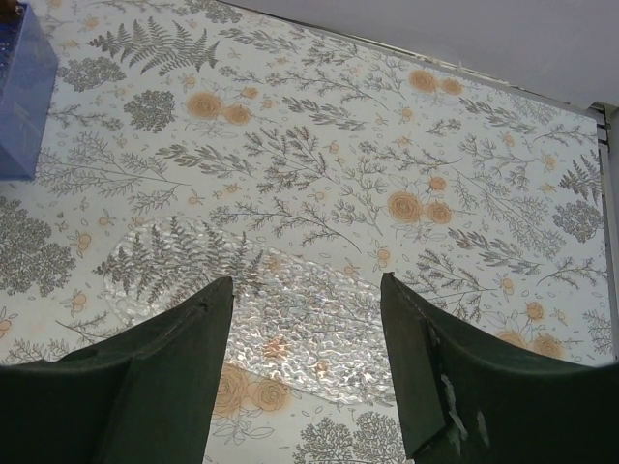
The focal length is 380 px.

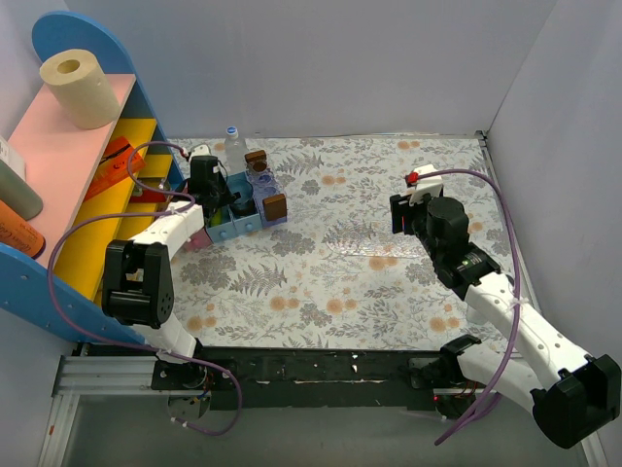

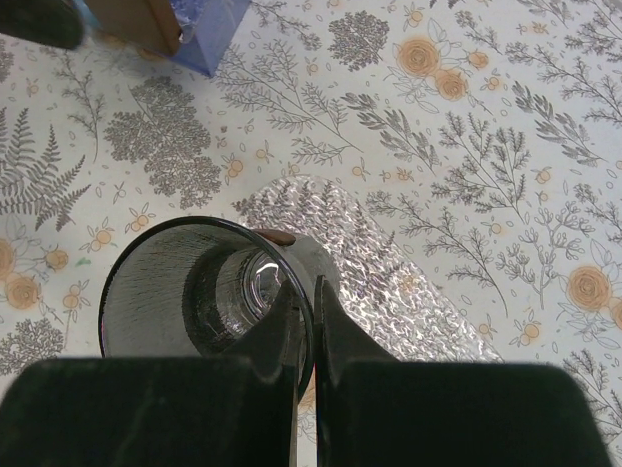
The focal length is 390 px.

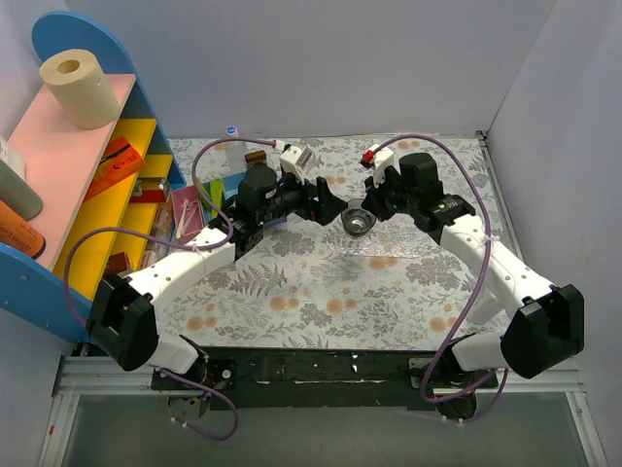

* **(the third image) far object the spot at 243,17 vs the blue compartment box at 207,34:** spot at 243,17
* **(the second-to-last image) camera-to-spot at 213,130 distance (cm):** 35.9
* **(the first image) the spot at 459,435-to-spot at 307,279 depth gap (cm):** 30.6
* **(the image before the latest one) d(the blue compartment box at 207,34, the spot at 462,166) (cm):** 24.7
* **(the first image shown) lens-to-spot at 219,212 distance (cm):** 39.5
